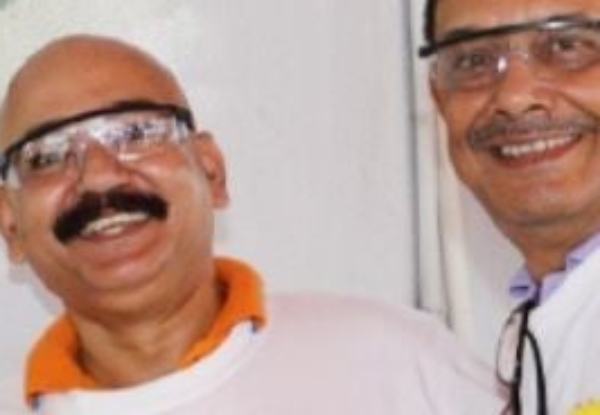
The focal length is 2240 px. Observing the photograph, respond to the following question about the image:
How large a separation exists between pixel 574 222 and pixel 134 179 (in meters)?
0.46

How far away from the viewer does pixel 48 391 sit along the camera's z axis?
2.03 meters

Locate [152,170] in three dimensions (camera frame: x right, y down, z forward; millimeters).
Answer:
(-134, -34, 2038)

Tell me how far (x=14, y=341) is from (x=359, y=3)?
65cm

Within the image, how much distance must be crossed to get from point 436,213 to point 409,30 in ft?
0.75

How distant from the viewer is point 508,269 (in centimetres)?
295

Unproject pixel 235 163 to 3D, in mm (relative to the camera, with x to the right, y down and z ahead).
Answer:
(-73, -50, 2558)

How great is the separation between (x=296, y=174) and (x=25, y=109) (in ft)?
2.06

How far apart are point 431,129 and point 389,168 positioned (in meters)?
0.07

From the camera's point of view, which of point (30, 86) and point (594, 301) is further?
point (30, 86)

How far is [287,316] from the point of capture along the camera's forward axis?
6.93ft

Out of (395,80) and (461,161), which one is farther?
(395,80)

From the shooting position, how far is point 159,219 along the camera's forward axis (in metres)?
2.03

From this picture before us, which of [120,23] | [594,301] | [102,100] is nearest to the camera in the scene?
[594,301]

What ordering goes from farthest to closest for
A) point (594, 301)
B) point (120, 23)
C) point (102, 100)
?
point (120, 23) > point (102, 100) > point (594, 301)

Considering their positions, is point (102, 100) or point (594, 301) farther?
point (102, 100)

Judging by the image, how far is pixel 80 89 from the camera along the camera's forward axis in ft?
6.74

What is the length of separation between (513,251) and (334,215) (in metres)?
0.37

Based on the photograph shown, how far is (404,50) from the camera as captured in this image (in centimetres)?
277

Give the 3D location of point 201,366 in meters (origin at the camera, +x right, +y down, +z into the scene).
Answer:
(-0.09, 0.14, 2.03)

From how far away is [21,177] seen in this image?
2.04 m

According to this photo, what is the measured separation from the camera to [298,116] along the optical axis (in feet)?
8.64

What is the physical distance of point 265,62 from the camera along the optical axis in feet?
8.52
